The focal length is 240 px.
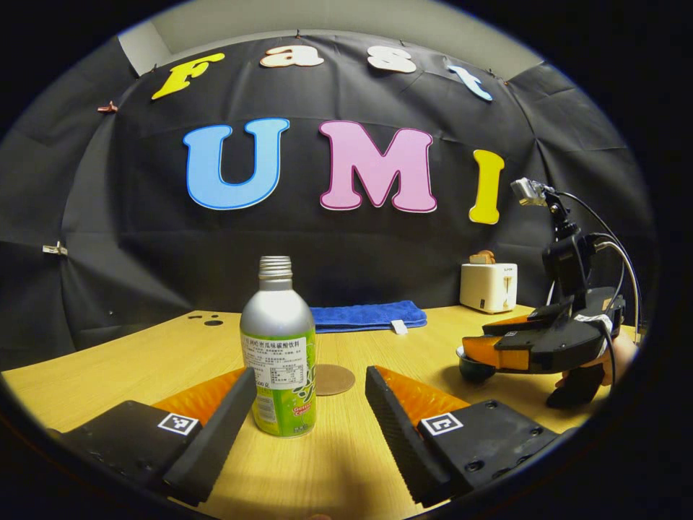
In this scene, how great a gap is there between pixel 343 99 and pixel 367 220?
442 mm

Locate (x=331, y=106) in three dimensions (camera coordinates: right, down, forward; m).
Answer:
(-0.022, -0.516, 0.542)

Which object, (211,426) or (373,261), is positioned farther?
(373,261)

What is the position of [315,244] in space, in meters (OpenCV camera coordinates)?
(-0.086, -0.049, 0.629)

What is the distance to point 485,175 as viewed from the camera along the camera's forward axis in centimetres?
65.6

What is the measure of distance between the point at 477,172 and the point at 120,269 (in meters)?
1.234

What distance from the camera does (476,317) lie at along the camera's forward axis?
589 mm

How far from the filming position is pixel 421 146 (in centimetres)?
59.8

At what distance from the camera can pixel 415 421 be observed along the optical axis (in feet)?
0.244

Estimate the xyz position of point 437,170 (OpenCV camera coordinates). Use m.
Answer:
(0.291, -0.309, 0.630)

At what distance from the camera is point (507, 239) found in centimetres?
74.0

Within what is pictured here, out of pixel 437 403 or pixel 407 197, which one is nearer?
pixel 437 403

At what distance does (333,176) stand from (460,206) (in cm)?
42.1

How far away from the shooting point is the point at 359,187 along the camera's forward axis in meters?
0.604

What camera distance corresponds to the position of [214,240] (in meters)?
0.573

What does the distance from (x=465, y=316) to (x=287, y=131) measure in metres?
0.788

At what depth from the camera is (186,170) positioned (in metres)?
0.502

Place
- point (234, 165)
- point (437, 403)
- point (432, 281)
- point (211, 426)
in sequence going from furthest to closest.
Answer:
point (432, 281)
point (234, 165)
point (437, 403)
point (211, 426)

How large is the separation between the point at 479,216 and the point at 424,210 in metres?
0.238

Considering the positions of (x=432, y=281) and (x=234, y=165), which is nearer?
(x=234, y=165)

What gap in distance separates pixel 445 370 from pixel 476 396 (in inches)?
3.94

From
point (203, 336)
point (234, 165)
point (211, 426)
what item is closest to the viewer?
point (211, 426)

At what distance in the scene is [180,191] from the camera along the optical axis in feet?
1.680
